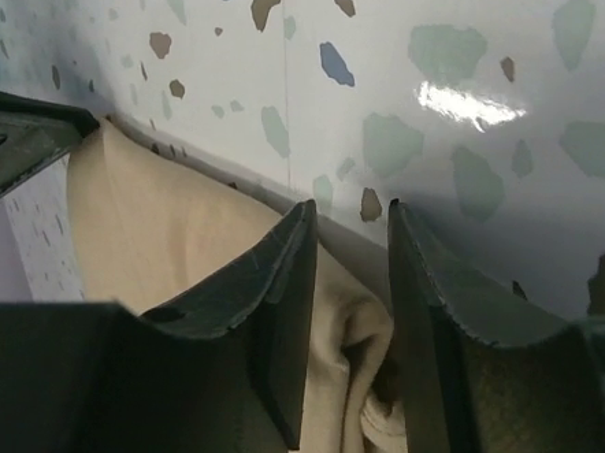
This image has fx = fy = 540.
(1) Which direction and how far sideways to align the fingertips with the tan cloth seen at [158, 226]? Report lengths in m.
Solution: 0.082 left
(2) How far past the fingertips, in the pointing direction, is the tan cloth? Report lengths in m. Just the number.
Solution: 0.037
